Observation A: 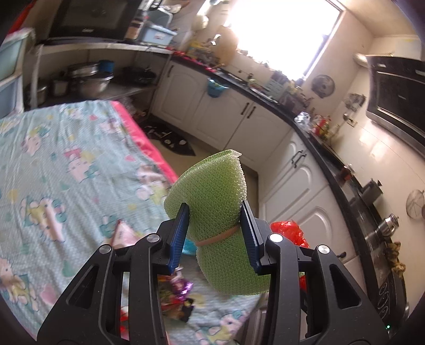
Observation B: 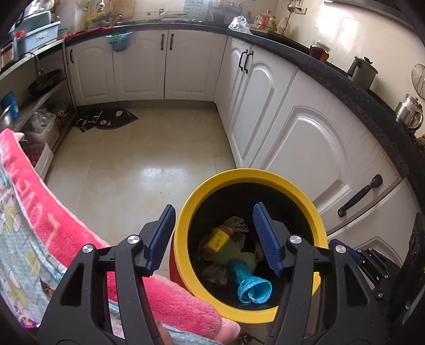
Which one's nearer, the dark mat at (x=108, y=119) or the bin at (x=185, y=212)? The bin
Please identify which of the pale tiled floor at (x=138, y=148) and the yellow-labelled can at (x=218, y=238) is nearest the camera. The yellow-labelled can
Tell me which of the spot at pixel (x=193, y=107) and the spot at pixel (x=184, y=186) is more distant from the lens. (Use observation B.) The spot at pixel (x=193, y=107)
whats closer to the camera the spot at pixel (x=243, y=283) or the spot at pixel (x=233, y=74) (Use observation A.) The spot at pixel (x=243, y=283)
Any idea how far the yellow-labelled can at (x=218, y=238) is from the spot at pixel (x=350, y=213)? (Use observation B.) 30 cm
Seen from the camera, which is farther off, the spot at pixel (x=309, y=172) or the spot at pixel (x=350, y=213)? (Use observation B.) The spot at pixel (x=309, y=172)
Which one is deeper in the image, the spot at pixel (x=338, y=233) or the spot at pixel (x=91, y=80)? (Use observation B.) The spot at pixel (x=91, y=80)
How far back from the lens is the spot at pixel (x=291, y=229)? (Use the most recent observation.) 31 cm
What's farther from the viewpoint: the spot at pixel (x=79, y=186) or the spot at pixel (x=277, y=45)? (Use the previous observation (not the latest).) The spot at pixel (x=277, y=45)
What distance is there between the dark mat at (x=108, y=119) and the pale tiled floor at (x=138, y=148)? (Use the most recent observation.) 45 cm
